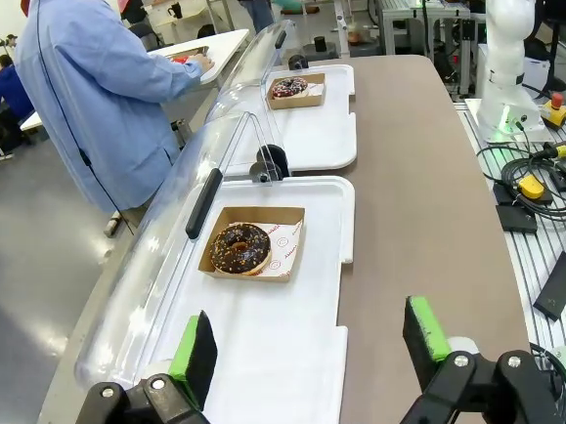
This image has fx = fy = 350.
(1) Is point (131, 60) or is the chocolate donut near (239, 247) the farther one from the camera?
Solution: Point (131, 60).
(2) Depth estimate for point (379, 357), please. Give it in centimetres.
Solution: ~41.1 cm.
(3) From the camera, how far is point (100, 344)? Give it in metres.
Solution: ~0.312 m.
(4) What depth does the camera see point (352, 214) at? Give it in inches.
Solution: ~22.3 in.
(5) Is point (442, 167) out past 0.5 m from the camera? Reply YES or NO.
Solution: YES.
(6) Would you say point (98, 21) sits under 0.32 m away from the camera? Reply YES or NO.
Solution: NO.
